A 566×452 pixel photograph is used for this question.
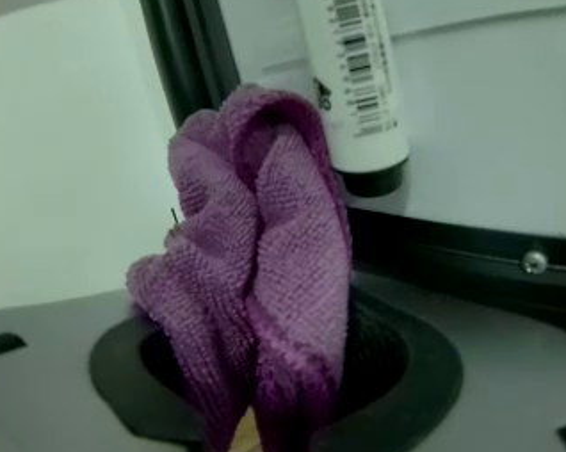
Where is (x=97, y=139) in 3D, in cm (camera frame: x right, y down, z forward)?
(-58.4, -23.2, 71.3)

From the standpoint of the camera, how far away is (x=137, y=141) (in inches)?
30.94

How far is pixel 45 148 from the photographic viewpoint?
63.1cm

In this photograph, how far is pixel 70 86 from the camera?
0.609m

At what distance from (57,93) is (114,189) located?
1.146ft

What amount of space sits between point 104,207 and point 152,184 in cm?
17.4

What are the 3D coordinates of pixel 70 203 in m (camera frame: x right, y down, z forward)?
(-0.659, -0.027, 0.727)

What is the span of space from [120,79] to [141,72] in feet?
0.240

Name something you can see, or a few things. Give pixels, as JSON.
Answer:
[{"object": "cloth", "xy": [255, 250]}]

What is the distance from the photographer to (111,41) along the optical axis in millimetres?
621

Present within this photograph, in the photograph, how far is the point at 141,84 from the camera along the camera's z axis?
28.67 inches

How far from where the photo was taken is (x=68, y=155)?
0.679 metres

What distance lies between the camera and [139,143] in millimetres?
791

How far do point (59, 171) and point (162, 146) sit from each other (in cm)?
33.9

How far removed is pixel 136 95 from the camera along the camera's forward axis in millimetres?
730
